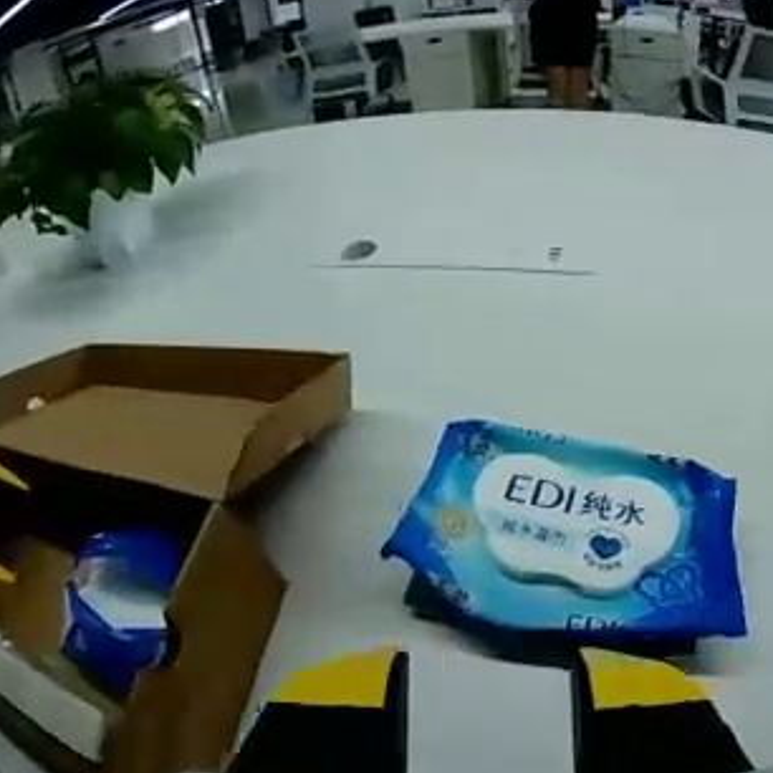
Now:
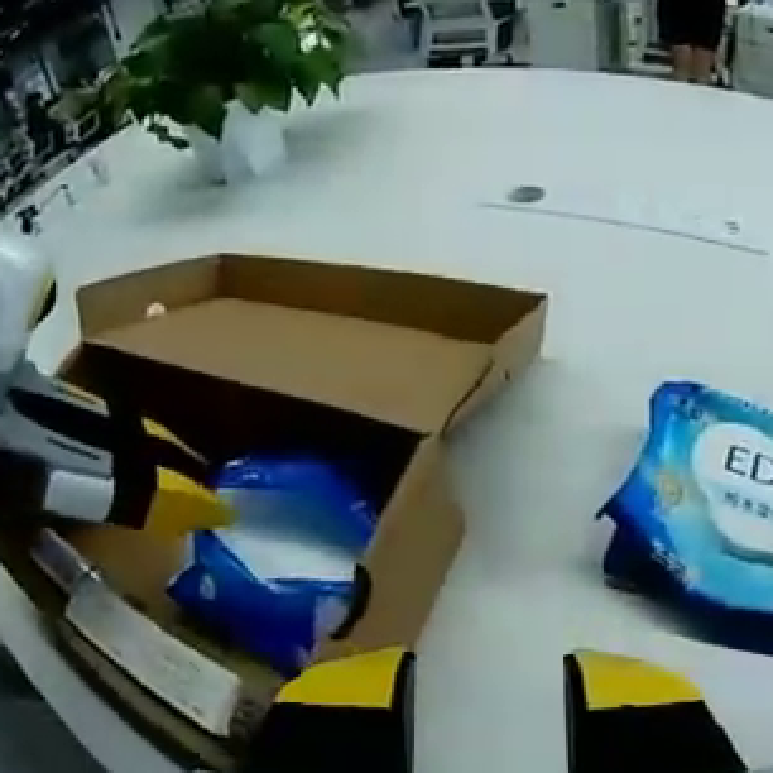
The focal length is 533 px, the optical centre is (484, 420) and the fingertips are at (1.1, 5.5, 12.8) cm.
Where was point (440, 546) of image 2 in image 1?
[256, 592]
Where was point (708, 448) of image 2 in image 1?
[490, 480]
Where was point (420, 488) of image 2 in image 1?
[214, 548]
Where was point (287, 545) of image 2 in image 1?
[139, 601]
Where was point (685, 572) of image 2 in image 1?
[467, 599]
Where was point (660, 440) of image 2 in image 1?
[438, 480]
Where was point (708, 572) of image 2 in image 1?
[492, 597]
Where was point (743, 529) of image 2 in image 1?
[520, 554]
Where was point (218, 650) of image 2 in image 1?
[94, 693]
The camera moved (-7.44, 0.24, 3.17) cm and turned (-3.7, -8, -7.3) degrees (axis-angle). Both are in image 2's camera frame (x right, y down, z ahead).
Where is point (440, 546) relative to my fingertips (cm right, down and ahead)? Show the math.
Match in image 1: (256, 592)
Lens distortion: too large to triangulate
Estimated depth ≈ 24.6 cm
Right of the camera ≈ -2.1 cm
Down from the camera ≈ 6.0 cm
From the fingertips = (right, down, depth) − fingertips = (-2.1, 6.0, 24.6) − (1.1, 5.5, 12.8) = (-3.2, 0.5, 11.8) cm
Between the fingers? no
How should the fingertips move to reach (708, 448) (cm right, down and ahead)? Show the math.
Match in image 1: (490, 480)
Lens distortion: too large to triangulate
Estimated depth ≈ 25.7 cm
Right of the camera ≈ 11.5 cm
Down from the camera ≈ 1.4 cm
From the fingertips = (right, down, depth) − fingertips = (11.5, 1.4, 25.7) − (1.1, 5.5, 12.8) = (10.4, -4.1, 12.9) cm
Between the fingers? no
